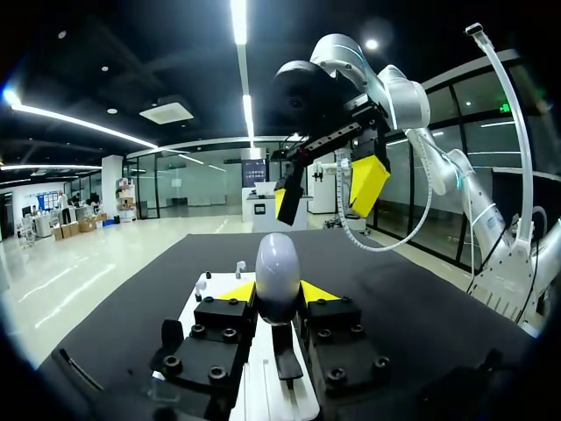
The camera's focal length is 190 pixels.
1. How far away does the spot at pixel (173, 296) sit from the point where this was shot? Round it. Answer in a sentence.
Relative to the camera, the spot at pixel (173, 296) sits at a depth of 1 ft.
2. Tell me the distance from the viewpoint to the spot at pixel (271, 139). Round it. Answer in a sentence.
The spot at pixel (271, 139) is at a depth of 15 ft.
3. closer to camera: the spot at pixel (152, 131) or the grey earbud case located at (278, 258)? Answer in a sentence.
In this photo, of the spot at pixel (152, 131) and the grey earbud case located at (278, 258), the one closer to the camera is the grey earbud case located at (278, 258).
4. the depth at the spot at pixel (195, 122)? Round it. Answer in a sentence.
Looking through the camera, the spot at pixel (195, 122) is about 11 ft away.
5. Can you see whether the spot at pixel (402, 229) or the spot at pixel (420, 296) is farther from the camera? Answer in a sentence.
Of the spot at pixel (402, 229) and the spot at pixel (420, 296), the more remote from the camera is the spot at pixel (402, 229).
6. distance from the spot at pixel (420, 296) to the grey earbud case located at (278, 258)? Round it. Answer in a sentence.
The estimated distance from the grey earbud case located at (278, 258) to the spot at pixel (420, 296) is 1 ft.
